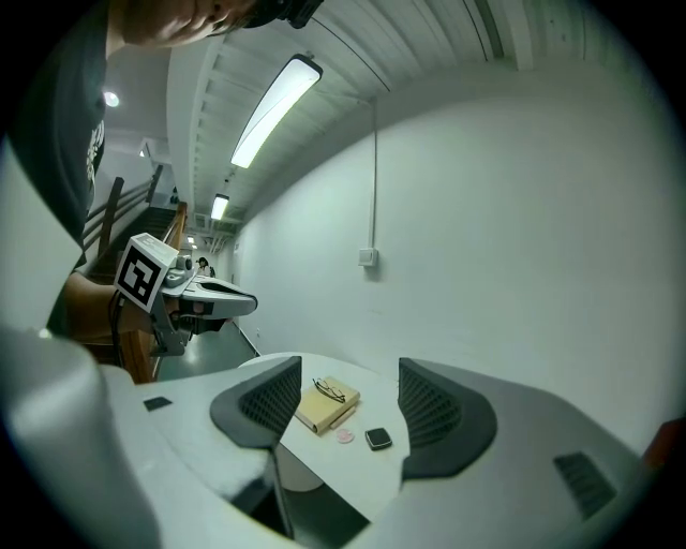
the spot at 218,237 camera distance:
13.8 ft
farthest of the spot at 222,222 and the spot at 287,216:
the spot at 222,222
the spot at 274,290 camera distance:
5.4 ft
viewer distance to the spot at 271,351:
5.5 ft
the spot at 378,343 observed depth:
2.5 ft
